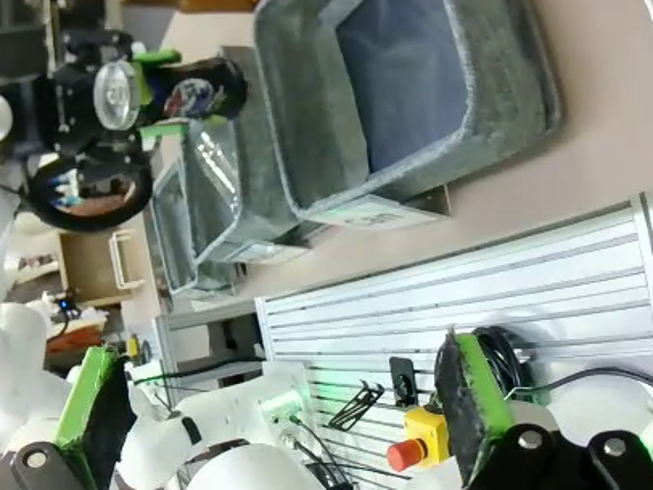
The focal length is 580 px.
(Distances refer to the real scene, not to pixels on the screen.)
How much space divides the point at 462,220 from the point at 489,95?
0.16 meters

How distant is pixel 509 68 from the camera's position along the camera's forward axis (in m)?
0.35

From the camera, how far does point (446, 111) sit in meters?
0.47

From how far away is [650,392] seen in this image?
44.9 centimetres

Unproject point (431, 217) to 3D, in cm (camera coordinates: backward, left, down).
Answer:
(-50.9, -9.2, -2.3)

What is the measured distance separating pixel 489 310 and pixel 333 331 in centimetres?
40.0

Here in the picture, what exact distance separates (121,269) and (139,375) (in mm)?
563

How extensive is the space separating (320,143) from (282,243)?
0.19 m

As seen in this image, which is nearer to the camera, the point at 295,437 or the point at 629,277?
the point at 629,277

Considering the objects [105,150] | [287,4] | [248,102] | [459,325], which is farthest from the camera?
[459,325]

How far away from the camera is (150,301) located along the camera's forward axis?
2548 millimetres

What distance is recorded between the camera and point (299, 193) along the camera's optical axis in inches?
22.57

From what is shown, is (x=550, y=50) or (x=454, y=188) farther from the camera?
(x=454, y=188)

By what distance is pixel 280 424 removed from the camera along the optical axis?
110.9cm

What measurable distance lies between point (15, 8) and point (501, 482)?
552.8cm

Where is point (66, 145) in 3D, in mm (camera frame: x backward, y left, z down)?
(-458, 218, -84)

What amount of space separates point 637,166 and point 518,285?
0.30 meters

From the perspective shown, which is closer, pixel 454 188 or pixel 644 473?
pixel 644 473

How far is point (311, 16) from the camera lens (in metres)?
0.59

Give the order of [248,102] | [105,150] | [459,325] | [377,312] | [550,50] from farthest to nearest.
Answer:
[377,312] → [459,325] → [248,102] → [105,150] → [550,50]

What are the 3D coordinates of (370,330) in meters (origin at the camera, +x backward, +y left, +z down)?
(-0.911, -0.070, 0.133)

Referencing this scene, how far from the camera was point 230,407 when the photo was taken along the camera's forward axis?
3.618 ft

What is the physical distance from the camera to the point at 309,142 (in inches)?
23.19
